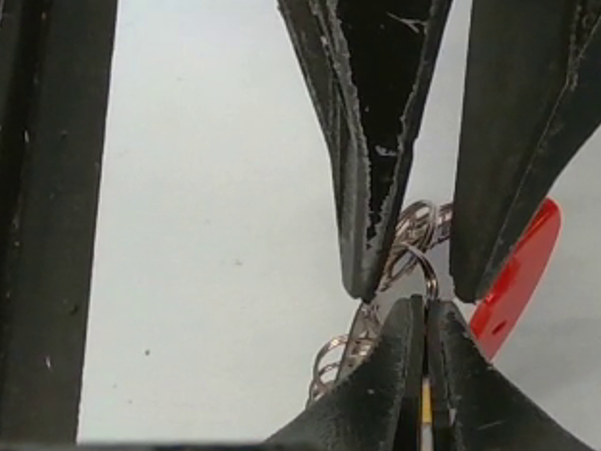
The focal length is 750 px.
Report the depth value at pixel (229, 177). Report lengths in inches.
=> 13.1 in
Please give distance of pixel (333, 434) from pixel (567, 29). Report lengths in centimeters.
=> 6.6 cm
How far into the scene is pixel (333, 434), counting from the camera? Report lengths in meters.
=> 0.083 m
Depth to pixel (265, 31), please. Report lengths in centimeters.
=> 36.2 cm
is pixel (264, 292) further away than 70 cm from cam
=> No
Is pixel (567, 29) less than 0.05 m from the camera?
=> No
